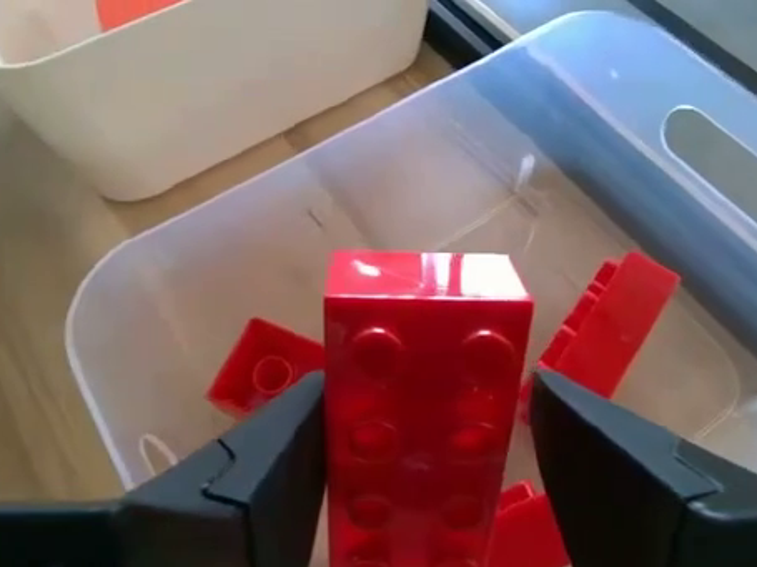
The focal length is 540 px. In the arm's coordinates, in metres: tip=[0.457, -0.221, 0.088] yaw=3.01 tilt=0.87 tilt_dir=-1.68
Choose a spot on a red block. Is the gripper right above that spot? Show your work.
Red block: pixel (423, 414)
Spot straight below the gripper: (436, 392)
Error right in the picture ~ -0.004 m
Error up in the picture ~ -0.011 m
Picture right, in the arm's axes = (cos(yaw), sin(yaw)) = (cos(3.01), sin(3.01)) = (-0.991, 0.131)
Picture up, in the arm's axes = (-sin(yaw), cos(yaw)) = (-0.131, -0.991)
Move = error right * picture right + error up * picture up = -0.004 * (-0.991, 0.131) + (-0.011) * (-0.131, -0.991) = (0.005, 0.010) m
Target = tip + move = (0.457, -0.221) + (0.005, 0.010) = (0.462, -0.211) m
Distance to move = sqrt(0.005**2 + 0.010**2) = 0.011 m
Lined up (within 0.02 m)? 0.011 < 0.02, so yes
